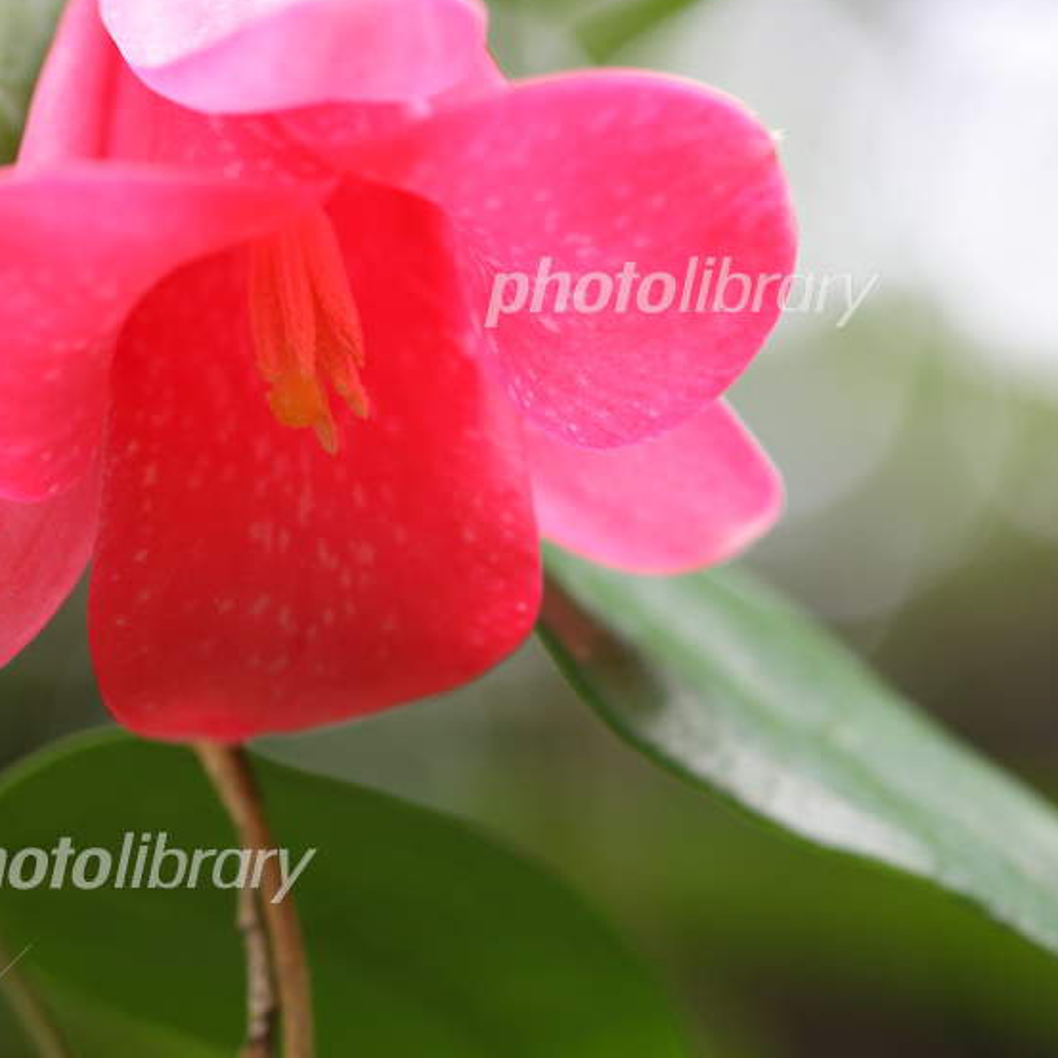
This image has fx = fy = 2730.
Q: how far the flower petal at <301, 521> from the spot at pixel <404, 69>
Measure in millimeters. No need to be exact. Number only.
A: 36
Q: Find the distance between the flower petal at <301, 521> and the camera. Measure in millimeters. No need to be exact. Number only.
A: 184
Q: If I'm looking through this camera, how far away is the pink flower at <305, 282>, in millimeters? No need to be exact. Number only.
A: 182
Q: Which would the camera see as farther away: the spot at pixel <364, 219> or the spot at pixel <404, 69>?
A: spot at pixel <364, 219>
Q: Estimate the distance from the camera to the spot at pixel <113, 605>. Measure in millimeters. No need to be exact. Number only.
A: 179
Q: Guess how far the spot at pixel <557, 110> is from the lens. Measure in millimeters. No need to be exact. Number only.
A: 165
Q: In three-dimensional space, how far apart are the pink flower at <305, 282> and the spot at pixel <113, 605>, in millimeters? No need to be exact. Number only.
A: 25
